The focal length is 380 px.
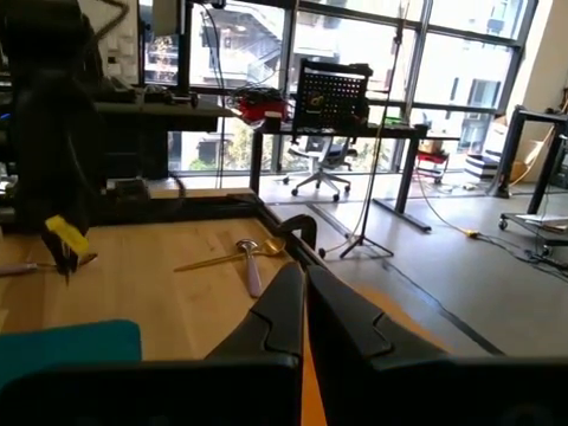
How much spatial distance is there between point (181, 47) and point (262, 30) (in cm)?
242.8

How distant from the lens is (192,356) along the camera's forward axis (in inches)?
14.85

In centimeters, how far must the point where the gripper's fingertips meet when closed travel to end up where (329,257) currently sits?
246.0

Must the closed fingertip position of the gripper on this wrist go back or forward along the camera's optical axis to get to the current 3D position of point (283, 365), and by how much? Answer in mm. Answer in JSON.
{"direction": "back", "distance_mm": 73}

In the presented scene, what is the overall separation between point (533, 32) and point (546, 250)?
3392mm

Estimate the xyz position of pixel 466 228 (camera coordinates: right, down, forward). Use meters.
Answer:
(1.556, 0.137, 3.289)

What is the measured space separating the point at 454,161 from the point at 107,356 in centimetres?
542.9

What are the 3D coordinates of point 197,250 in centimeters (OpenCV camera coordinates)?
(-13.6, 5.8, 59.1)

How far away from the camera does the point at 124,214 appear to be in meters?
0.658

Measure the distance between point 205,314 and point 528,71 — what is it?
5830 millimetres

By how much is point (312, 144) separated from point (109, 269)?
3.241m

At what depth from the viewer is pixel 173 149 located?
344.7 centimetres

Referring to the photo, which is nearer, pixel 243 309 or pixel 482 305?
pixel 243 309

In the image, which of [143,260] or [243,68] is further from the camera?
[243,68]

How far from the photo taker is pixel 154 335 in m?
0.400

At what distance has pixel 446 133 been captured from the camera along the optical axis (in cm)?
508.1

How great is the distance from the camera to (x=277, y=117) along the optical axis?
2.413 m

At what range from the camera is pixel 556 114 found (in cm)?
287.3

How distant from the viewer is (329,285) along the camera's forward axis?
0.289 ft

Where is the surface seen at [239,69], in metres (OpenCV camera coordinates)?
(-0.424, -1.361, 3.608)

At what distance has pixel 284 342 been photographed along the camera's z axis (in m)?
0.062

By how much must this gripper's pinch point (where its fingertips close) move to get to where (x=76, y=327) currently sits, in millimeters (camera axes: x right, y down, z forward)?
(-174, 72, 189)

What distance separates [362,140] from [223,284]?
3.446 meters

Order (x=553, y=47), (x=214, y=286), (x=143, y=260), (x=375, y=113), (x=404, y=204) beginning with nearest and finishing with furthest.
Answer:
(x=214, y=286) < (x=143, y=260) < (x=375, y=113) < (x=404, y=204) < (x=553, y=47)

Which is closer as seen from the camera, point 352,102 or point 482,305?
point 482,305

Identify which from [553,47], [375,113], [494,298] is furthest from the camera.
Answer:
[553,47]

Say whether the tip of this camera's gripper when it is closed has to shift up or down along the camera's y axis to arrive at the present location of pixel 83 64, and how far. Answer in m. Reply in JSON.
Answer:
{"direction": "up", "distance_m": 0.153}
